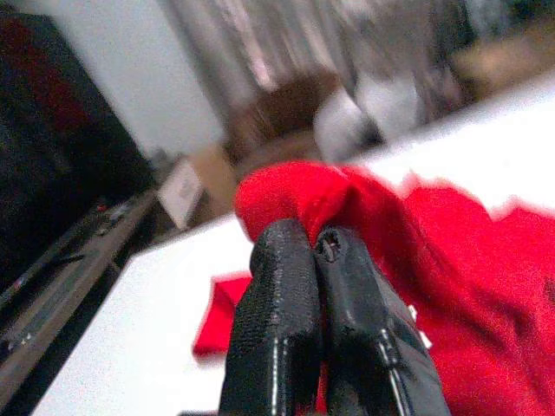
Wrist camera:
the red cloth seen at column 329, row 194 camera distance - 4 in
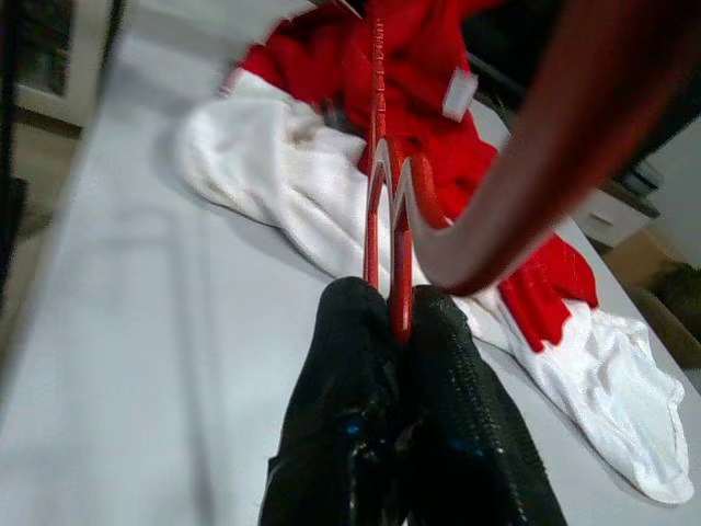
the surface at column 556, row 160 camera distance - 2 in
